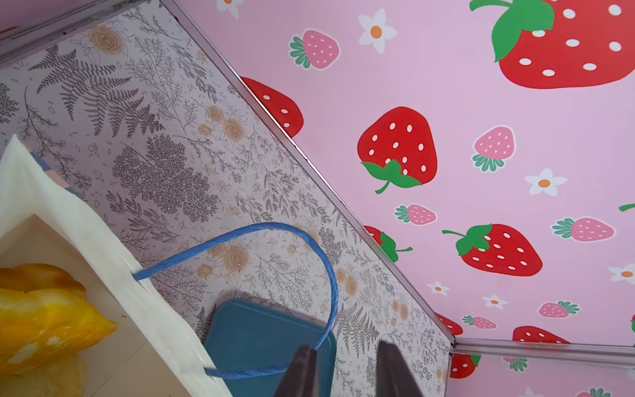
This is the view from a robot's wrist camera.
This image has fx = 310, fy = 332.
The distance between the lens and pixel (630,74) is 34.9 centimeters.
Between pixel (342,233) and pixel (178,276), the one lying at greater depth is pixel (342,233).
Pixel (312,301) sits 62.3 centimeters from the camera.
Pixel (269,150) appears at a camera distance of 63.1 centimeters.
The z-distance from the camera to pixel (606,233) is 51.1 centimeters.
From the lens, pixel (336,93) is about 56.5 centimeters away.
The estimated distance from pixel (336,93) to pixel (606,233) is 53.9 centimeters.
